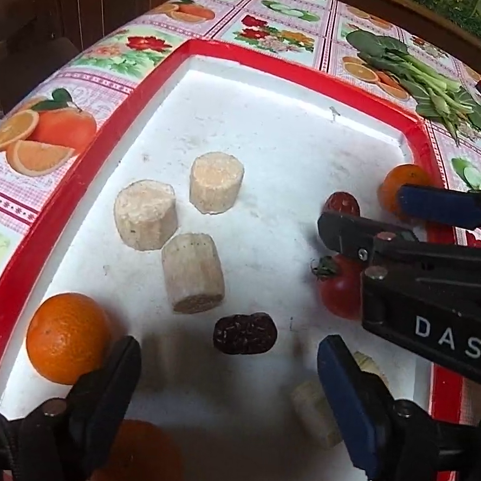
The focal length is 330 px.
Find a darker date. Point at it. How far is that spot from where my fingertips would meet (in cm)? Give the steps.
Where the fingertips would meet: pixel (227, 340), depth: about 13.1 cm
Darker date: pixel (245, 333), depth: about 13.0 cm
Ahead = object depth - fingertip depth = 13.0 - 13.1 = -0.1 cm
Right of the fingertips: about 0.7 cm
Down from the fingertips: about -0.3 cm
Total distance = sqrt(ahead^2 + right^2 + down^2) = sqrt((-0.1)^2 + 0.7^2 + (-0.3)^2) = 0.8 cm
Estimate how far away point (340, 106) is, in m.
0.24
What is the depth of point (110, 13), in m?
1.03
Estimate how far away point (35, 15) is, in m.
0.90
